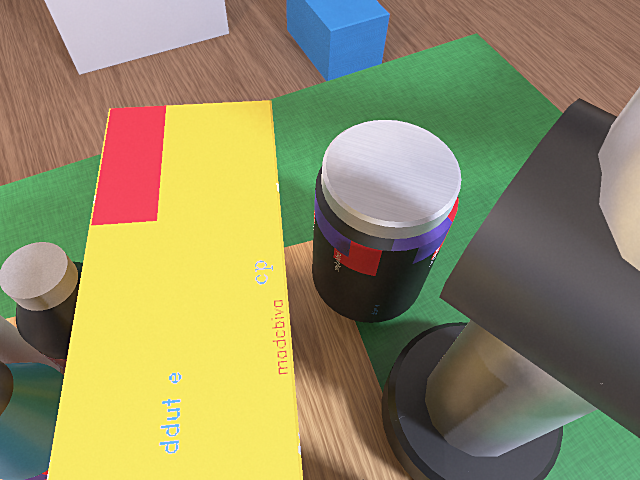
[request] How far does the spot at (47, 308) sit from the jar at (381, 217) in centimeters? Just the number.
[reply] 17
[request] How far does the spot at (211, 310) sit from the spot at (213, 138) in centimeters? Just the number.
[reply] 7
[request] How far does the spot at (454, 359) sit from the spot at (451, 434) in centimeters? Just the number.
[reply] 6
